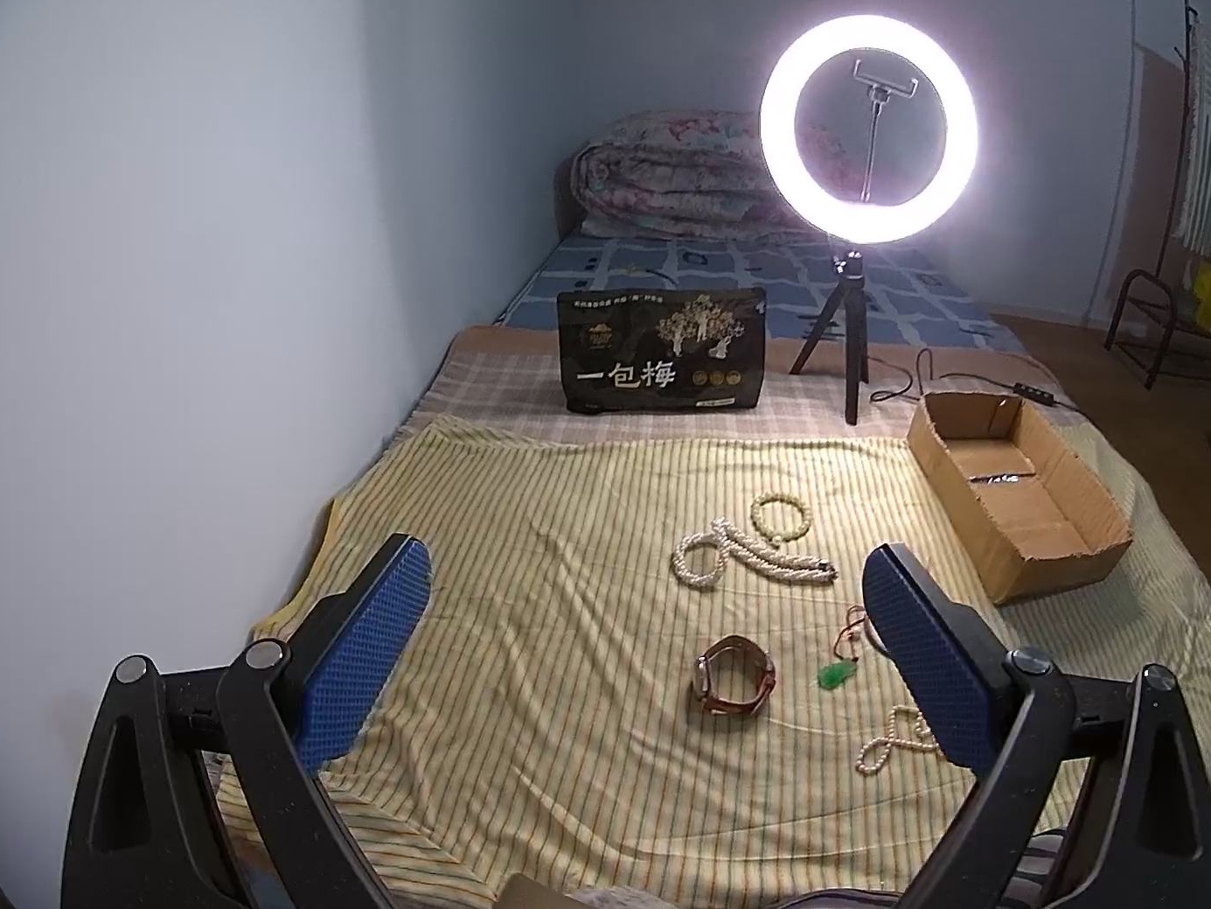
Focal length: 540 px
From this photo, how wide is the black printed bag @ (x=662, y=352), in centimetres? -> Around 14.2 centimetres across.
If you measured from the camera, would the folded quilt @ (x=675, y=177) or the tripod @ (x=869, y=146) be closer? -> The tripod is closer to the camera.
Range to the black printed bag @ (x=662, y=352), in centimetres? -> About 61.4 centimetres from the camera.
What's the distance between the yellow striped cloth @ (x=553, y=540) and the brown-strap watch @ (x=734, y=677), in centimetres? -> Close to 19.7 centimetres.
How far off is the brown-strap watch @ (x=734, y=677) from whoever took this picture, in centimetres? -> 34.9 centimetres, roughly.
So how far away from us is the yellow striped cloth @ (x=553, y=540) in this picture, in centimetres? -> I'd estimate 45.9 centimetres.
